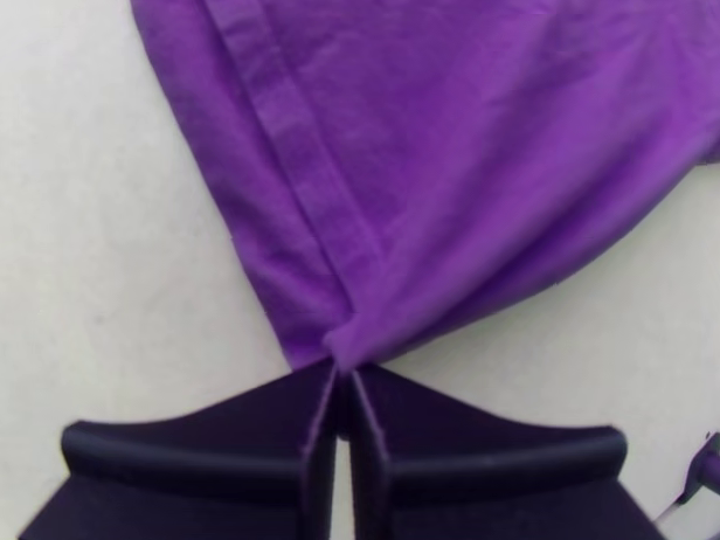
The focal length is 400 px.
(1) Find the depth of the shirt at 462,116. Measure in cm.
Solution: About 13.8 centimetres.
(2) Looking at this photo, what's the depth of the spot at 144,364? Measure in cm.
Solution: Estimated at 12.7 centimetres.
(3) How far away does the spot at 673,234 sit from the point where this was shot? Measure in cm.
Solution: I'd say 17.3 centimetres.
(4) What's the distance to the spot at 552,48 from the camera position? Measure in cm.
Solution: Somewhere near 14.1 centimetres.
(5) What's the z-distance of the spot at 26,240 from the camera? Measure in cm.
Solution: It's about 11.4 centimetres away.
